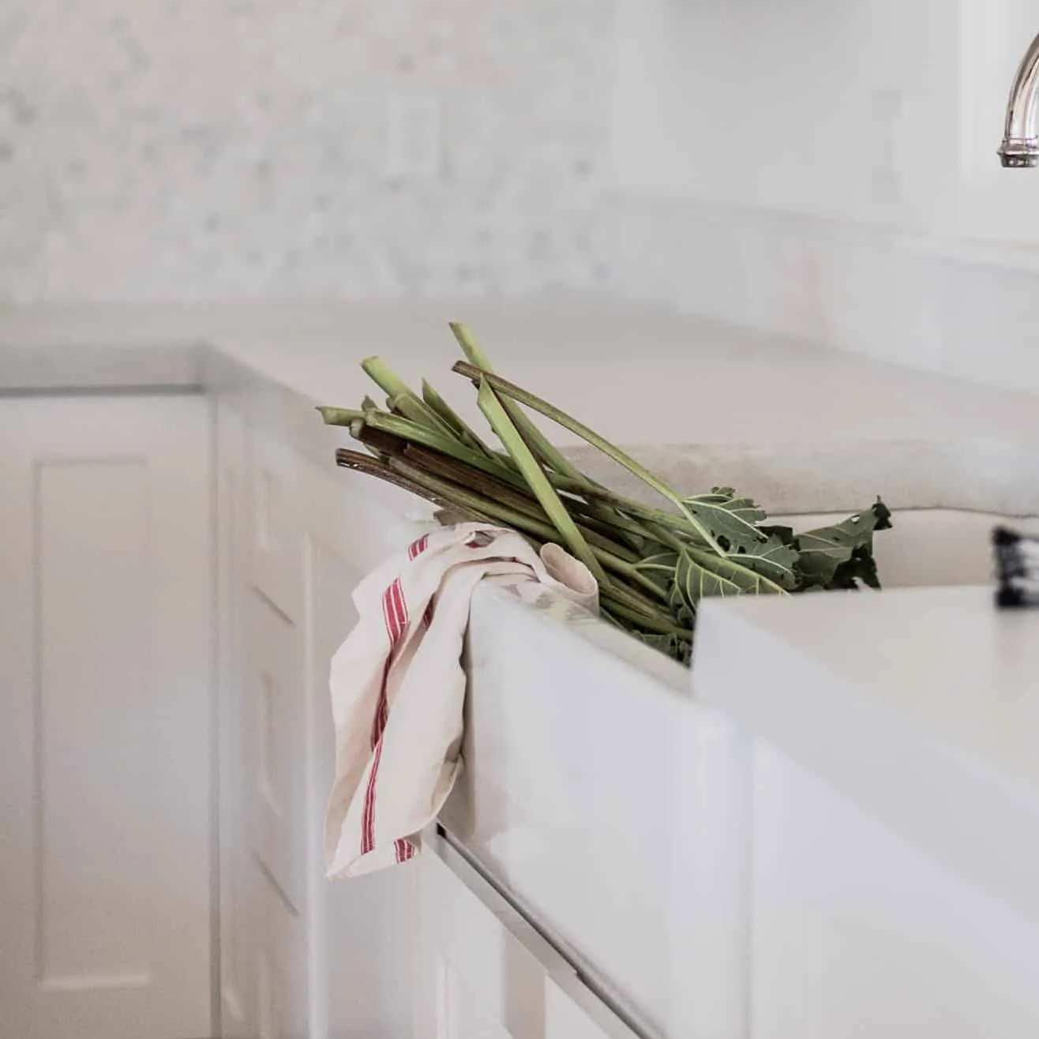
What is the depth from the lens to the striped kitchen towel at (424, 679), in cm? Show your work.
Edge pixels: (567, 554), (328, 877)
Physical size parallel to the image plane: about 27.6 cm
Apparent size = sqrt((567 - 328)^2 + (877 - 554)^2) = 402 px
Focal length: about 2540 px
Depth = focal length * physical size / apparent size = 2540 * 27.6 / 402 = 174.4 cm
